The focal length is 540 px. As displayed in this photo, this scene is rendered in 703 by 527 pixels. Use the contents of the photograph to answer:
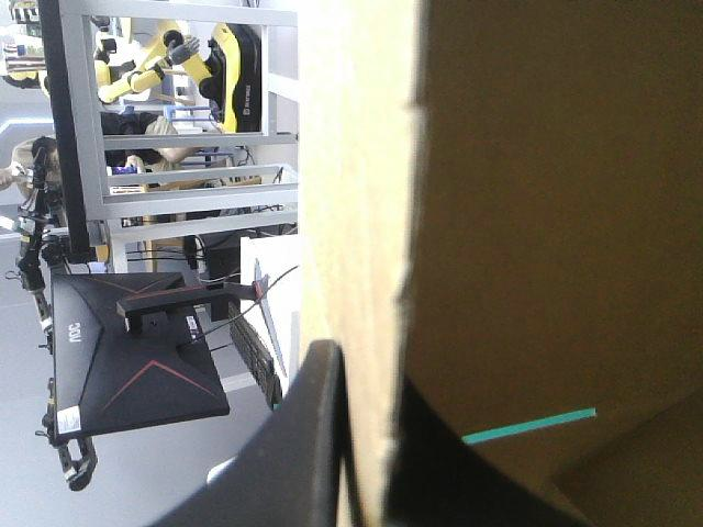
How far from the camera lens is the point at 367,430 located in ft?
0.287

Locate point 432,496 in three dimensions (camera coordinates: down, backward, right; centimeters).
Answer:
(3.0, -6.3, 1.0)

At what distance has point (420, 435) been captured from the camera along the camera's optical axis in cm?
7.9

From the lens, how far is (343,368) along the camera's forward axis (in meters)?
0.102

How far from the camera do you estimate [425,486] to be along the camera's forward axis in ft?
0.214

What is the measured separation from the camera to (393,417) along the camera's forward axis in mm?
83

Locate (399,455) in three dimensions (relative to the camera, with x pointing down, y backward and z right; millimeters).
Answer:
(30, -74, 7)

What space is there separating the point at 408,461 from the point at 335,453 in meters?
0.013

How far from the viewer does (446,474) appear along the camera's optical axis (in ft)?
0.224

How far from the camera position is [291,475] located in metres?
0.069

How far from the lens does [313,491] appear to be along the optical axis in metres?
0.065

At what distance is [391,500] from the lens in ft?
0.207

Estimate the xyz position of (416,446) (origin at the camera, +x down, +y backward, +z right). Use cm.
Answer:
(2.9, -7.6, 1.0)
